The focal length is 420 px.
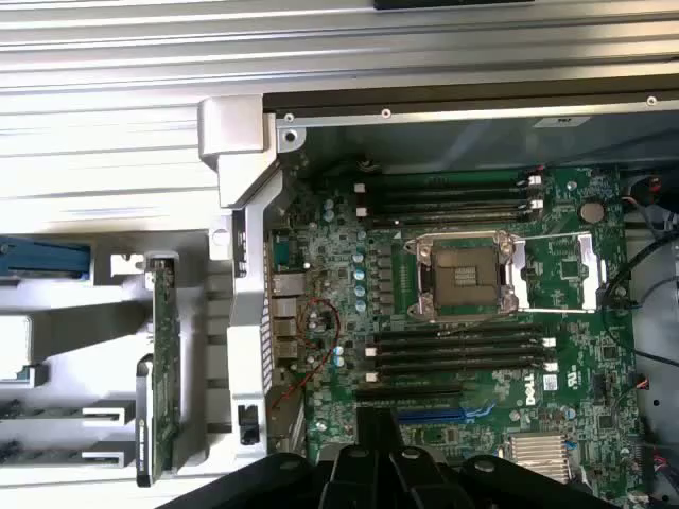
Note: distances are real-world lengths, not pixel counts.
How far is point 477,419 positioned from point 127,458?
0.300 m

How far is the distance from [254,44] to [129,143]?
0.492ft

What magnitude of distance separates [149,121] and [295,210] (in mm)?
168

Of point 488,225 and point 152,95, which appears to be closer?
point 488,225

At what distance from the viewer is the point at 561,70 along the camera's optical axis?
379 millimetres

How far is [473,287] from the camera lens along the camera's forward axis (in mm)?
360

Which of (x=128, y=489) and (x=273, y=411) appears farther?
(x=128, y=489)

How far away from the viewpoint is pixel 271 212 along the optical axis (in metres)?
0.258

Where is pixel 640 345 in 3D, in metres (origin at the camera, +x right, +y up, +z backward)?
(0.263, -0.075, -0.360)

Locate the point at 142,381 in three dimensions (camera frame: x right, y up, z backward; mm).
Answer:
(-140, -87, -296)

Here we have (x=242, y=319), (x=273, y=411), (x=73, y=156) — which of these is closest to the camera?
(x=242, y=319)

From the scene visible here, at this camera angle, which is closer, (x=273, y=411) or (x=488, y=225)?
(x=273, y=411)

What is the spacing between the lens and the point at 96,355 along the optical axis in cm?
37.1

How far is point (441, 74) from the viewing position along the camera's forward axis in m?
0.382

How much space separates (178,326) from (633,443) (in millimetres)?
403

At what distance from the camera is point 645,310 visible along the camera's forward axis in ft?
1.186

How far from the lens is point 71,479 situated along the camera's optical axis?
1.221ft

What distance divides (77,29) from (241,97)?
0.985ft

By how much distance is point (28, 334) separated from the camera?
235 millimetres

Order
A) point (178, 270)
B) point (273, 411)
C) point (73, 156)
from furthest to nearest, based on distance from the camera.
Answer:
1. point (73, 156)
2. point (178, 270)
3. point (273, 411)

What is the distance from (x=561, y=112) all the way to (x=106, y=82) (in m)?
0.392

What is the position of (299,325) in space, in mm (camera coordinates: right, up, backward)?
(-33, -56, -359)

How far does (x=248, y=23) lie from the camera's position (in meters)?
0.390
